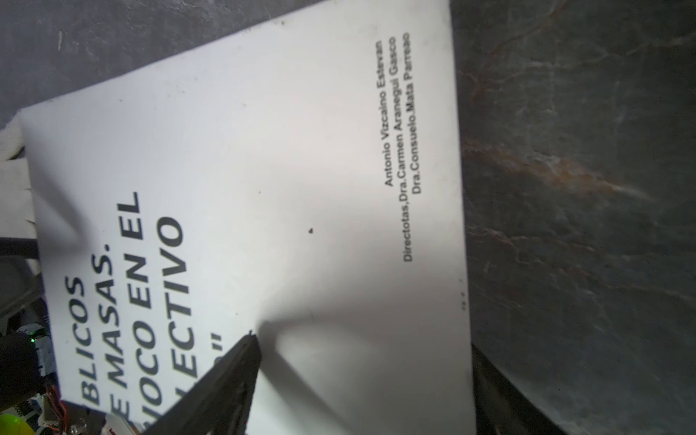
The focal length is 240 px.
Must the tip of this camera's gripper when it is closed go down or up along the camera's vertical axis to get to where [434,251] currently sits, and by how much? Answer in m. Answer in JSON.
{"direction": "up", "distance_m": 0.039}

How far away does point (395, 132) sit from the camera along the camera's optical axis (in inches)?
2.75

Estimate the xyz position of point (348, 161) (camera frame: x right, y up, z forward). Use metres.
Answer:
(-0.001, 0.014, 0.075)

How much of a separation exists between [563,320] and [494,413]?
58mm

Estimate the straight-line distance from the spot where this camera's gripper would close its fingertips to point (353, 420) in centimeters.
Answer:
2.1

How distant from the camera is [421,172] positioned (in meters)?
0.07

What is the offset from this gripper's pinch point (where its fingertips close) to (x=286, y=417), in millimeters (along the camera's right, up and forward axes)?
(-24, -25, 0)

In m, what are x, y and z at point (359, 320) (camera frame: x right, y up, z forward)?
(0.002, -0.034, 0.081)

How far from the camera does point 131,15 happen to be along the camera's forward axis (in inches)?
7.12

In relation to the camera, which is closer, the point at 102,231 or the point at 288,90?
the point at 288,90

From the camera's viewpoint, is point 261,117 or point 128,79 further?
point 128,79

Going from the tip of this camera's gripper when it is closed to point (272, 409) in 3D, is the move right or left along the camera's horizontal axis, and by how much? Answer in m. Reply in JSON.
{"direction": "left", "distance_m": 0.030}

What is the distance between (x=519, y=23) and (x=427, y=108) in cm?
7.1

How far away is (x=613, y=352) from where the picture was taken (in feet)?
0.30

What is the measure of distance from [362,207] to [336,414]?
0.07 m

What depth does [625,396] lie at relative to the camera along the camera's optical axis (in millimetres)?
92

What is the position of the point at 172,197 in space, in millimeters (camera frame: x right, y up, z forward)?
(-74, 5, 101)

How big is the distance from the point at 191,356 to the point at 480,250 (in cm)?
13.3

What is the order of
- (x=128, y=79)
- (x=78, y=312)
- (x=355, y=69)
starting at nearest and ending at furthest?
1. (x=355, y=69)
2. (x=128, y=79)
3. (x=78, y=312)

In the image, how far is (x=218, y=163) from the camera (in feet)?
0.30

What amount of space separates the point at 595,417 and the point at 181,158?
0.19 metres

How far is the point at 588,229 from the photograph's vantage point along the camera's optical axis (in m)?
0.09

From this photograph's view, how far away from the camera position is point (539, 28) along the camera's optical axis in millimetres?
96

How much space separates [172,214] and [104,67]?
189 millimetres

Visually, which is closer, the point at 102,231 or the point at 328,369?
the point at 328,369

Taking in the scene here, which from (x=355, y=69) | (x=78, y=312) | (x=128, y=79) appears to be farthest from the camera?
(x=78, y=312)

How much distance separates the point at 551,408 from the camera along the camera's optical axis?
10.1 cm
